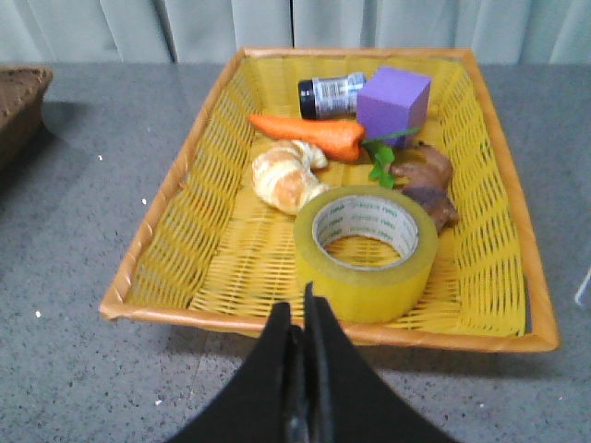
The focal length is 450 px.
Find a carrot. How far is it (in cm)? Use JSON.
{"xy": [339, 137], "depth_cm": 47.9}
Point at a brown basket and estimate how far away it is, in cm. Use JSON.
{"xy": [23, 83], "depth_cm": 57.2}
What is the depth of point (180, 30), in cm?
69.4
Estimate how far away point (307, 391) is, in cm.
9.7
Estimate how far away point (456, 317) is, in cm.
34.7
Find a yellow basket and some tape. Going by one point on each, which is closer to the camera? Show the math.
Yellow basket: pixel (208, 262), depth ≈ 39.2 cm
Tape: pixel (362, 294), depth ≈ 31.7 cm
Depths: 31.7 < 39.2
Answer: tape
